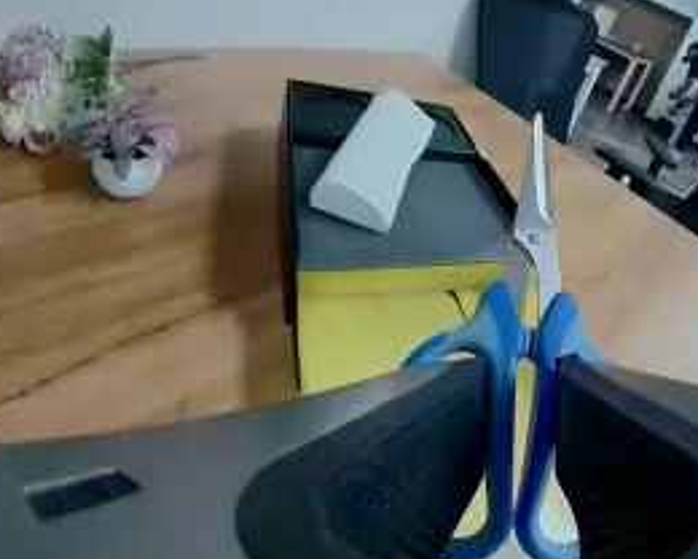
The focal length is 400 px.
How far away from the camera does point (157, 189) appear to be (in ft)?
1.29

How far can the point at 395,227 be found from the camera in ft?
1.04

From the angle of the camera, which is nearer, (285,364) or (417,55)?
(285,364)

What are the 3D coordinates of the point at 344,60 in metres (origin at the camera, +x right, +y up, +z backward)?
(-0.030, 0.397, -0.709)

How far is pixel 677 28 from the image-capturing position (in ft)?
9.21

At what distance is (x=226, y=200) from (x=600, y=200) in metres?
0.51

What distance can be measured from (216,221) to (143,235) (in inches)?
2.43

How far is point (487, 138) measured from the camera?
0.60 metres

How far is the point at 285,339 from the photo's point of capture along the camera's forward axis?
1.037 ft

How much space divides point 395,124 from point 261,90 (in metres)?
0.30

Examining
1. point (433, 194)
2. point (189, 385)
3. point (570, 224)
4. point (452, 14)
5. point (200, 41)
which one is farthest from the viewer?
point (452, 14)

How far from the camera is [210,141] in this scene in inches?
18.01

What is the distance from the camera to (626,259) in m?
0.44

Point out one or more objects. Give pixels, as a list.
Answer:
- scissors [522,377]

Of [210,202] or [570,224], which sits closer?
[210,202]

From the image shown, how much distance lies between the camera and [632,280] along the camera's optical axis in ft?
1.33

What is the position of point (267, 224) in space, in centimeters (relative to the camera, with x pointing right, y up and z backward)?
(-7.5, 4.8, -39.1)

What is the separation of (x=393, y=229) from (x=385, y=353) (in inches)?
3.59
